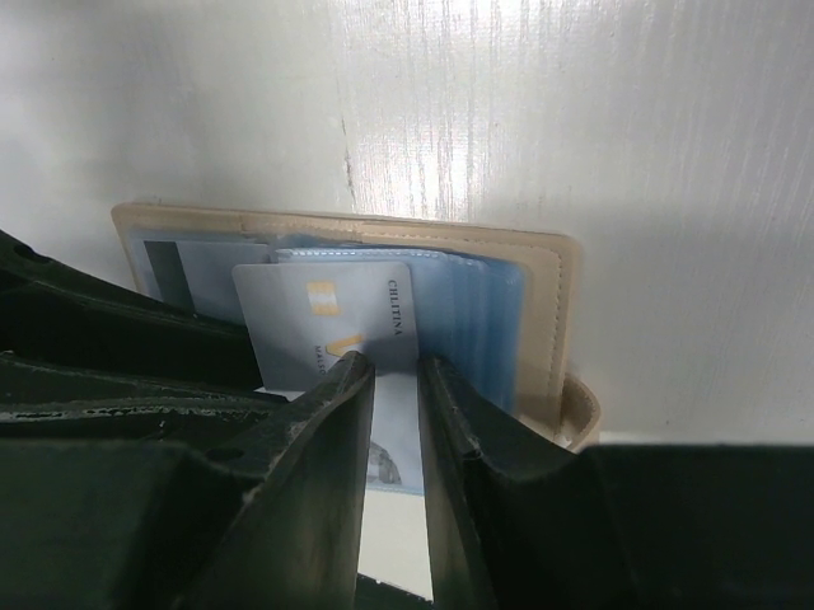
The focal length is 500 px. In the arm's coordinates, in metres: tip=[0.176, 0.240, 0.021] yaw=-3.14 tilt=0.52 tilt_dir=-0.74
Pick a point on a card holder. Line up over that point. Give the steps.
Card holder: pixel (557, 407)
Going straight down, the gripper lands at: (397, 360)
Error right in the image ≈ 0.047 m
Error up in the image ≈ -0.006 m
Image right, in the arm's axes = (cos(yaw), sin(yaw)) = (cos(-3.14), sin(-3.14)) = (-1.000, -0.002)
Image up, in the arm's axes = (-sin(yaw), cos(yaw)) = (0.002, -1.000)
Move = error right * image right + error up * image up = 0.047 * (-1.000, -0.002) + (-0.006) * (0.002, -1.000) = (-0.047, 0.006) m
New position = tip + move = (0.176, 0.240) + (-0.047, 0.006) = (0.129, 0.246) m
Distance to move = sqrt((-0.047)^2 + 0.006^2) = 0.047 m
Lined up already (within 0.02 m)? 0.047 >= 0.02, so no
